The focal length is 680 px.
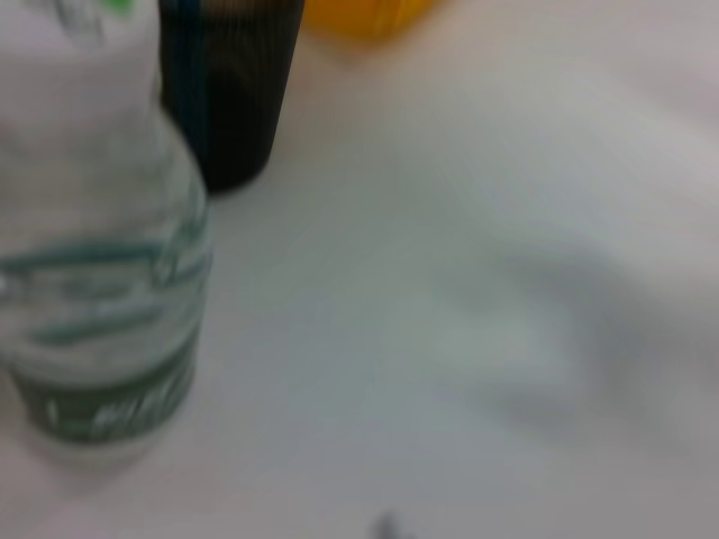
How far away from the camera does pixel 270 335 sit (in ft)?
0.92

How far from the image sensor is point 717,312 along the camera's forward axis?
1.143 feet

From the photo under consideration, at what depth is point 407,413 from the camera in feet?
0.90

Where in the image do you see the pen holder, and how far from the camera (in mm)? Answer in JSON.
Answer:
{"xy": [230, 90], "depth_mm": 254}

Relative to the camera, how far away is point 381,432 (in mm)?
269

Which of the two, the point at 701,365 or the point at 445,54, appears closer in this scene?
the point at 701,365

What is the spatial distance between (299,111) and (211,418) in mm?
173

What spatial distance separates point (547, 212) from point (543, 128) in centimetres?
6.4

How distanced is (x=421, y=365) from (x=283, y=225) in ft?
0.29

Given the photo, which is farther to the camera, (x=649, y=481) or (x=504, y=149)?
(x=504, y=149)

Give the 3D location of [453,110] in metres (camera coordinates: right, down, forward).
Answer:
(0.057, -0.091, 0.386)

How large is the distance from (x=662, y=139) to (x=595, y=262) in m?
0.12

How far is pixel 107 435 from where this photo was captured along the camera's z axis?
210 mm

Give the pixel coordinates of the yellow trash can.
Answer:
(365, 12)

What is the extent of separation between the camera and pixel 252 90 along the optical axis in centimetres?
25.9

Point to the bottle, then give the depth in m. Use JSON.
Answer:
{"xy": [101, 281], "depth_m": 0.156}

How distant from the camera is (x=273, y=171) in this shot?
329 millimetres

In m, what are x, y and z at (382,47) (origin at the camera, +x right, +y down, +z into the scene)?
(0.018, -0.132, 0.403)

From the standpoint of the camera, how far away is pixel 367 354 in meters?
0.29

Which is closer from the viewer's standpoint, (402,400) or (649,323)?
(402,400)
